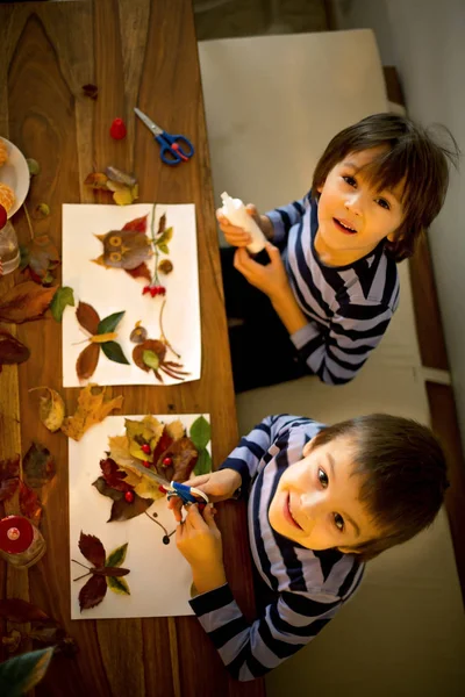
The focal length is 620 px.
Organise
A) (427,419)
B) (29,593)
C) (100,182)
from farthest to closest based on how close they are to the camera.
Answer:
(427,419), (100,182), (29,593)

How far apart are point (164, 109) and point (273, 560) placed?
818 mm

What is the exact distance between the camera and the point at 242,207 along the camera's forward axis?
1.13m

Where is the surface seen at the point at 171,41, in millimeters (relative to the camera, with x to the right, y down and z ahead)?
(-115, -577, 1159)

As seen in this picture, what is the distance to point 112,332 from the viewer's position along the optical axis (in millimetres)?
1004

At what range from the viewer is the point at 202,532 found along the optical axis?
0.90 meters

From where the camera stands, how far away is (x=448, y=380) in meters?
1.53

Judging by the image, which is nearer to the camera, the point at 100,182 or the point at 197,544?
the point at 197,544

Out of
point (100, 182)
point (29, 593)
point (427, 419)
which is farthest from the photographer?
point (427, 419)

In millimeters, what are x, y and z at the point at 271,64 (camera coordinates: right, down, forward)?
(99, -723, 1571)

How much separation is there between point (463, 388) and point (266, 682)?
80 centimetres

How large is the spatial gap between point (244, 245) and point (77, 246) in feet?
1.07

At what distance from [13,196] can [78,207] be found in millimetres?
106

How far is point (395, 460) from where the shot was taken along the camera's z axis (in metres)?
0.83

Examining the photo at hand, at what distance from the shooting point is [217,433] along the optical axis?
989mm

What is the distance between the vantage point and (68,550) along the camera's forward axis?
35.4 inches

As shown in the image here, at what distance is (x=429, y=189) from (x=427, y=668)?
35.8 inches

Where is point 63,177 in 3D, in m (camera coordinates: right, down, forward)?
(-0.29, -0.30, 1.07)

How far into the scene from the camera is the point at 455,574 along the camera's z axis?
1279 millimetres

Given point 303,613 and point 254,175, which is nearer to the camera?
point 303,613

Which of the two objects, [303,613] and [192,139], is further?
[192,139]

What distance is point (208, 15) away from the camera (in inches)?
79.7

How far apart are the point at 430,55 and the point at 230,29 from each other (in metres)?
0.75
